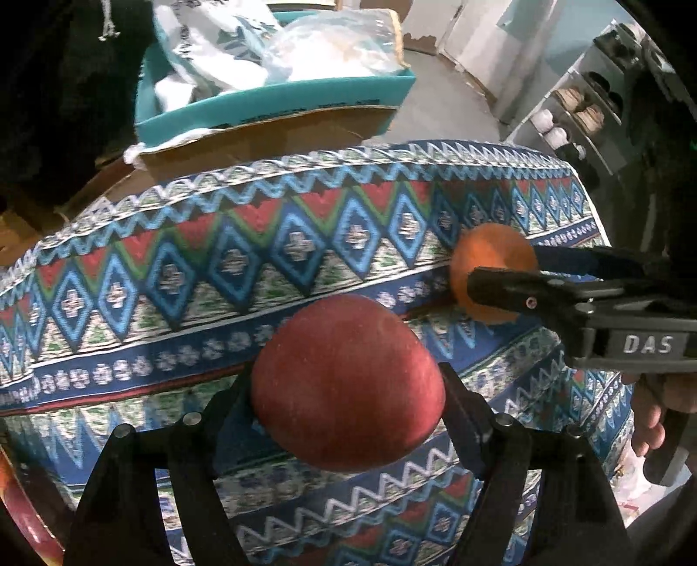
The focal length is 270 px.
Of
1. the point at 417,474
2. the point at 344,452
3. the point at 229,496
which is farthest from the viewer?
the point at 417,474

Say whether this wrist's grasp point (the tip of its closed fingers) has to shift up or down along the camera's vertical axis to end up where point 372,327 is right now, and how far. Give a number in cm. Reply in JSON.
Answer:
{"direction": "up", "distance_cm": 2.4}

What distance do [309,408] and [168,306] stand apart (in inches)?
3.81

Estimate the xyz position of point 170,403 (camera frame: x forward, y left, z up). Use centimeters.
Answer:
(10.6, 9.0, -5.6)

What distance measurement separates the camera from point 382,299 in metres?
0.156

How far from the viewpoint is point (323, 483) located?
0.119m

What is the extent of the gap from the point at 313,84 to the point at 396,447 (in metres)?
0.313

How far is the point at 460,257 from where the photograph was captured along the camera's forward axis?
0.468 feet

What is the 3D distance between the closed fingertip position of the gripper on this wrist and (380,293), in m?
0.048

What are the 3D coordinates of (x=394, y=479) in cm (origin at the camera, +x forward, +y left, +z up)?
(13.0, -2.8, -11.1)

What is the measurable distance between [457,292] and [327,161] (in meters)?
0.108

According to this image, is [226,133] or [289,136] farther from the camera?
[289,136]

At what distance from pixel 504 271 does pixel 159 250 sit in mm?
173

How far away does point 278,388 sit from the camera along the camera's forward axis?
0.079m

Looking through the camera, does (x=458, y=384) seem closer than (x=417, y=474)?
Yes

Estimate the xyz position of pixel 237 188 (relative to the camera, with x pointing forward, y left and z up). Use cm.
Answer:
(12.9, 5.9, 5.7)

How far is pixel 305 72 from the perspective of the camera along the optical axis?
236mm

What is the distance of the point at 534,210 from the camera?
21.5 cm

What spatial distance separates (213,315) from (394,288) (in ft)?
0.341

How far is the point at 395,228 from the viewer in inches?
6.27

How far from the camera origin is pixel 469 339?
0.552 ft

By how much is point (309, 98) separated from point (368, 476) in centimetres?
34.4

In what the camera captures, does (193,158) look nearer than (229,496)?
No

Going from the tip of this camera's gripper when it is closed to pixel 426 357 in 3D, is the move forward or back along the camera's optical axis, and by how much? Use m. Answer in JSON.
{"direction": "back", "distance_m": 0.046}

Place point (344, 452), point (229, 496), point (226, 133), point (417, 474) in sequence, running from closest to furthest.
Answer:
point (344, 452) < point (229, 496) < point (417, 474) < point (226, 133)

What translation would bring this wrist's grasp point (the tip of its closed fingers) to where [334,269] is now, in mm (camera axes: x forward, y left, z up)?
(18, 7, 48)

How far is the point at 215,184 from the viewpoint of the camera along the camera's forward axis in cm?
12.6
